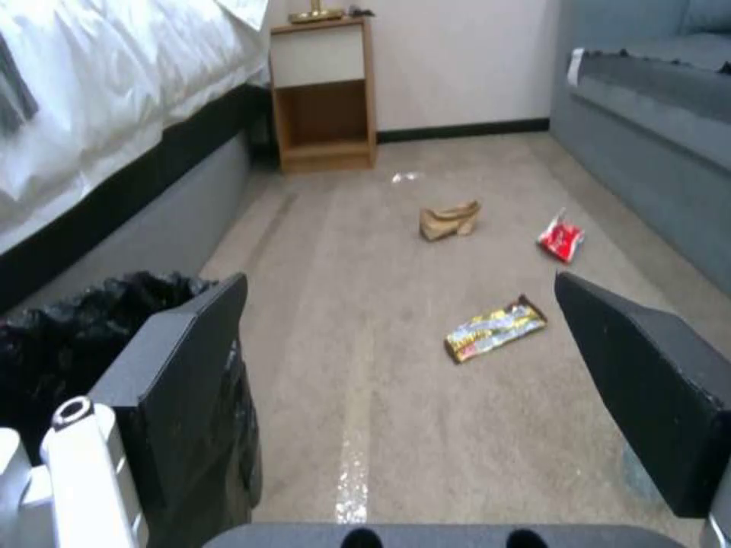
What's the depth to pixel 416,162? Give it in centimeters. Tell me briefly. Pixel 416,162 appears at a camera distance of 161.1 cm.
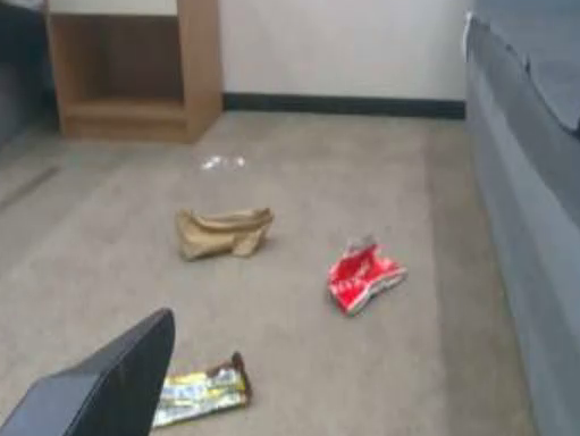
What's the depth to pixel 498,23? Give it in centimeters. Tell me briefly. Pixel 498,23 appears at a camera distance of 110.6 cm.
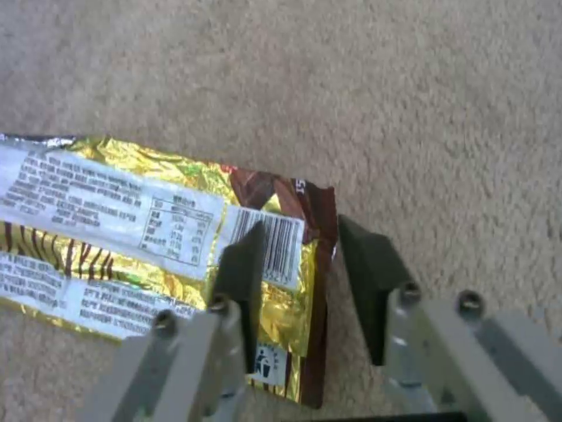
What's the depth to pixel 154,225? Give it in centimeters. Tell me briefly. Pixel 154,225 appears at a camera distance of 14.3 cm.
